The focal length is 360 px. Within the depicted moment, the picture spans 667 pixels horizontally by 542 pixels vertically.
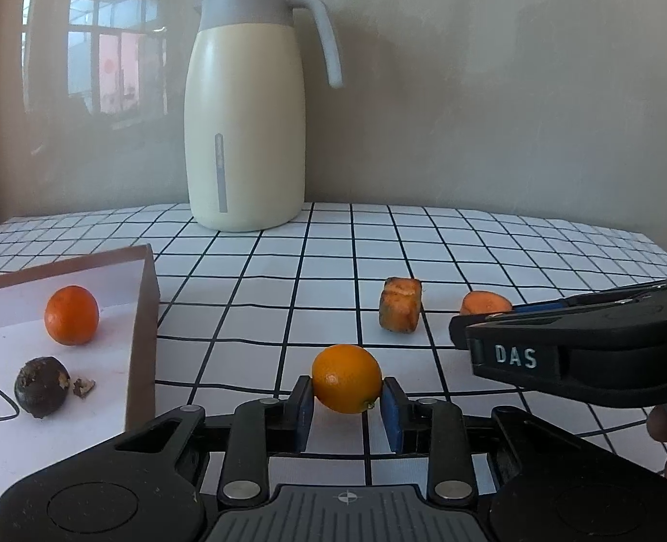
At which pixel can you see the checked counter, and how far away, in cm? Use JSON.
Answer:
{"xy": [517, 250], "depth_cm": 35.6}

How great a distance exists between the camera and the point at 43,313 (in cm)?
21.9

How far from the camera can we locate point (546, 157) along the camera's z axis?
0.43 meters

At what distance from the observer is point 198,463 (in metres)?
0.08

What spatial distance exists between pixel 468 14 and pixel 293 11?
218 mm

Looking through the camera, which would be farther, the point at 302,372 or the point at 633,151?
the point at 633,151

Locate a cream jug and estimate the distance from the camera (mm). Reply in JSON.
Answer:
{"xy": [245, 124], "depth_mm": 317}

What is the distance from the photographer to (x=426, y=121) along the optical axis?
422 mm

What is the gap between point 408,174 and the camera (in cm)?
45.6

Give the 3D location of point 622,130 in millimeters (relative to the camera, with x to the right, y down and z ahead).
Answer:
(445, -232, 397)

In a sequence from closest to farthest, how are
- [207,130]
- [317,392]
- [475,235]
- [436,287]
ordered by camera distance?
[317,392] < [436,287] < [207,130] < [475,235]

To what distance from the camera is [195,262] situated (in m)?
0.32

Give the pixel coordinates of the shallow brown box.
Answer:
[148,299]

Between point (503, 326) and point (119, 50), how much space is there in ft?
1.81

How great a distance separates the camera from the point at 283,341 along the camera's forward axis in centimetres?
22.6

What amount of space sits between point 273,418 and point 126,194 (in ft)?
1.62

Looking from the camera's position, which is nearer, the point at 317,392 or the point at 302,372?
the point at 317,392

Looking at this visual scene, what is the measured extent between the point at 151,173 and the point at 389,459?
18.69 inches

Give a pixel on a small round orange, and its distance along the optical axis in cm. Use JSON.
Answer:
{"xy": [347, 378], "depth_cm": 13.9}

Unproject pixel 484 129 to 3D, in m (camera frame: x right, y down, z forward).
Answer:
(0.196, -0.190, 0.423)

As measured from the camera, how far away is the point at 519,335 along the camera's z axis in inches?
3.73
